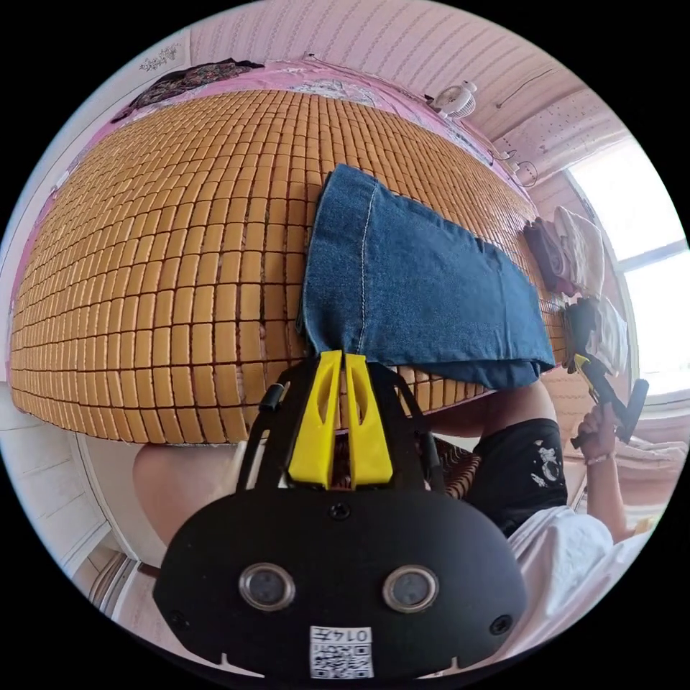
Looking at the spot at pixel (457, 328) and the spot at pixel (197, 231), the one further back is the spot at pixel (457, 328).
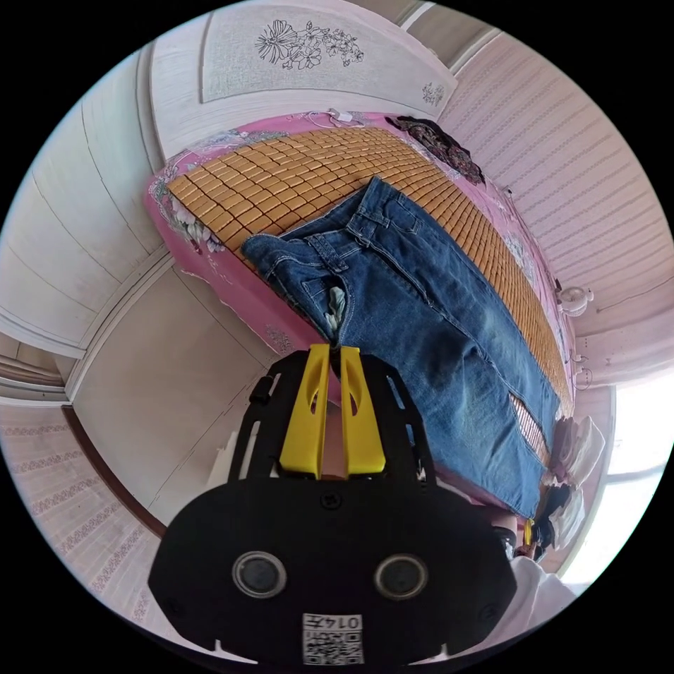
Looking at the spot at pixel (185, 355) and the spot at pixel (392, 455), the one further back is the spot at pixel (185, 355).
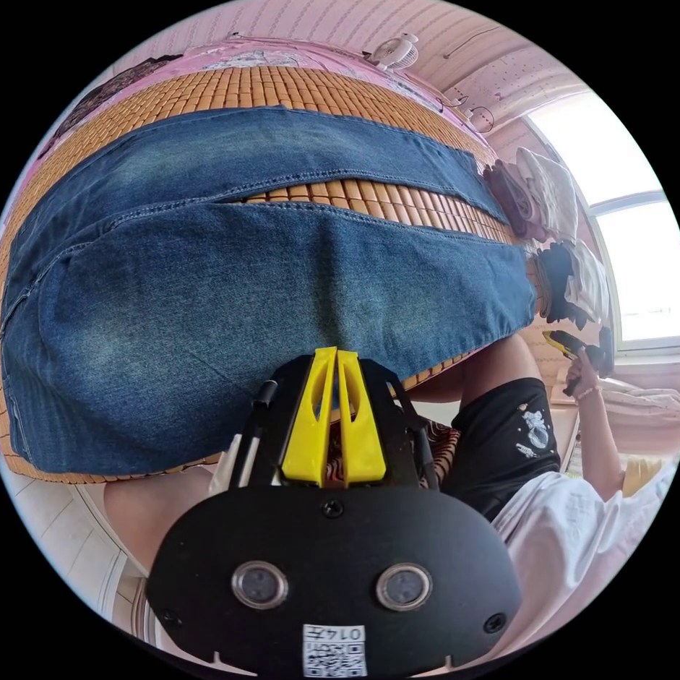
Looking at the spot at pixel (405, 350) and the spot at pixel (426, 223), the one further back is the spot at pixel (426, 223).
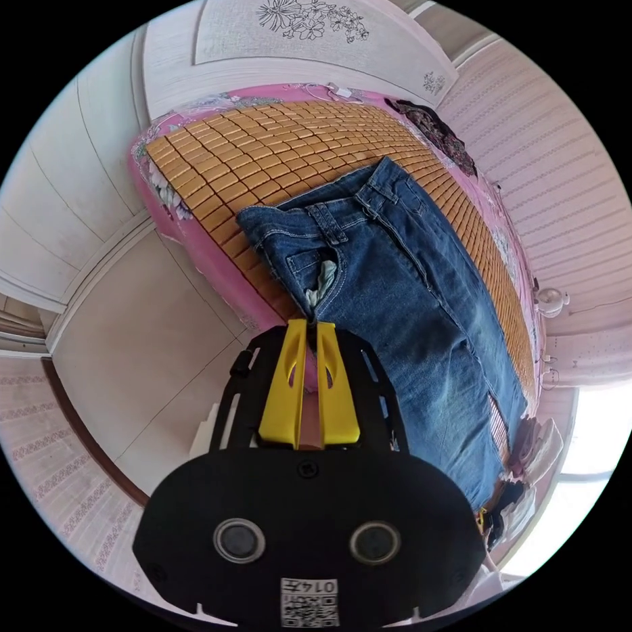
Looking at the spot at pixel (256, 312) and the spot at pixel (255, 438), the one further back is the spot at pixel (256, 312).
